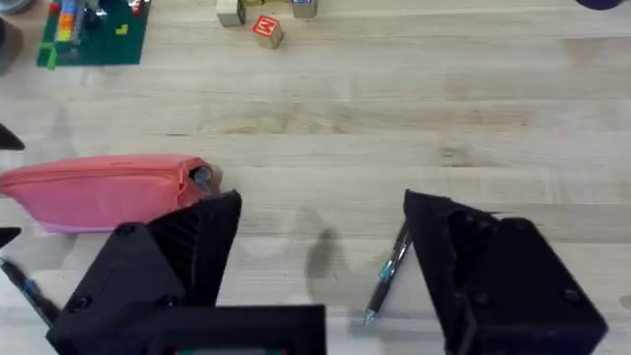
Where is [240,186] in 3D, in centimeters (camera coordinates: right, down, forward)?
(-10.4, 1.9, 46.9)

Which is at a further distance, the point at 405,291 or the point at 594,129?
the point at 594,129

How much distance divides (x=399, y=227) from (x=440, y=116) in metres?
0.16

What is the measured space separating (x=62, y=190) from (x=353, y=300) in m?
0.35

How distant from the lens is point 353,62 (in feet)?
1.66

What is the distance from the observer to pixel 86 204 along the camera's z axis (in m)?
0.41

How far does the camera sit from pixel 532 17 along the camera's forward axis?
0.50 metres

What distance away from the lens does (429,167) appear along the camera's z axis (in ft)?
1.50

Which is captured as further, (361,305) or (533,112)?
(533,112)

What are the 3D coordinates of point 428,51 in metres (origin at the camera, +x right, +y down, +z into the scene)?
(0.150, -0.167, 0.500)

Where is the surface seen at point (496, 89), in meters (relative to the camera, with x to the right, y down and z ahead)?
(0.233, -0.110, 0.477)

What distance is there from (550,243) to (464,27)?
1.006 ft

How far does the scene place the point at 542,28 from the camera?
496mm

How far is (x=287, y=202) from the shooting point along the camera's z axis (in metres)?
0.46

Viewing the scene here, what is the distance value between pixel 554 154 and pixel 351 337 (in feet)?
1.09

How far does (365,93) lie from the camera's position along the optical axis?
49.1 centimetres

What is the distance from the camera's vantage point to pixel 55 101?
0.53m

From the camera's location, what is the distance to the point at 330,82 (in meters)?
0.50

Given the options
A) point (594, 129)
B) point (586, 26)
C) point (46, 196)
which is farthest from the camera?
point (586, 26)

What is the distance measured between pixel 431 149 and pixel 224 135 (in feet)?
0.90

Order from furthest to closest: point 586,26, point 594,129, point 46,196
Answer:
point 586,26 > point 594,129 > point 46,196

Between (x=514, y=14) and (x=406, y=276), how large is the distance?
393 millimetres
